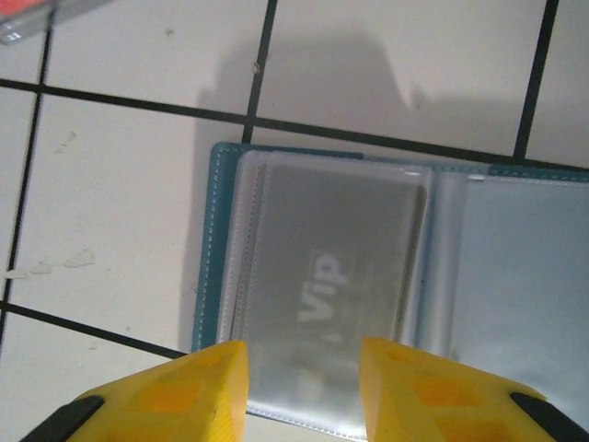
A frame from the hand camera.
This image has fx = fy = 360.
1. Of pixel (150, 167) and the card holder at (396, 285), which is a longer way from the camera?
pixel (150, 167)
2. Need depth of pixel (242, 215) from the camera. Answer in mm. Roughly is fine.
133
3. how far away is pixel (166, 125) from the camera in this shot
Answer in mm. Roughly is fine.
151
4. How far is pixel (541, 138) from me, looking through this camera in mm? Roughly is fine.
126
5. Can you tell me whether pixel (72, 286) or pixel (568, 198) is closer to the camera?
pixel (568, 198)
